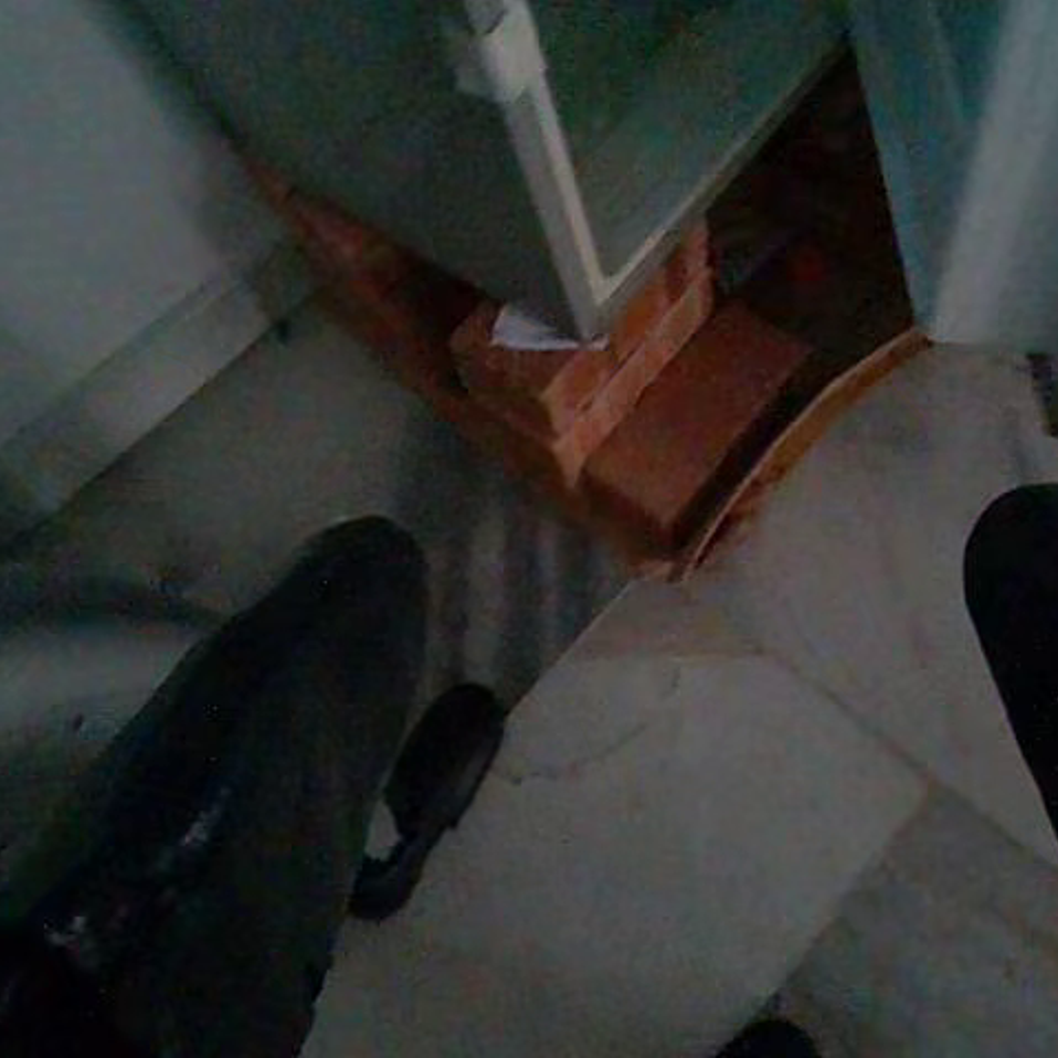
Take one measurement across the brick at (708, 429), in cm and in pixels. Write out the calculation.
Real size ≈ 9.3 cm
Endpoints: (652, 385), (740, 454)
Apparent size = √((740 − 652)² + (454 − 385)²) = 112 px
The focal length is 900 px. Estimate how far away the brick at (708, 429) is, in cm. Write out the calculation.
Distance from the camera = focal length × real size ÷ apparent size = 900 × 9.3 ÷ 112 = 74.7 cm
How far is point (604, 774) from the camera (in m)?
0.690
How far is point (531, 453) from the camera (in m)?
0.722
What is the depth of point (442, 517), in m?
0.804
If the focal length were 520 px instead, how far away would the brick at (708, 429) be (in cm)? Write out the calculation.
Distance from the camera = focal length × real size ÷ apparent size = 520 × 9.3 ÷ 112 = 43.2 cm
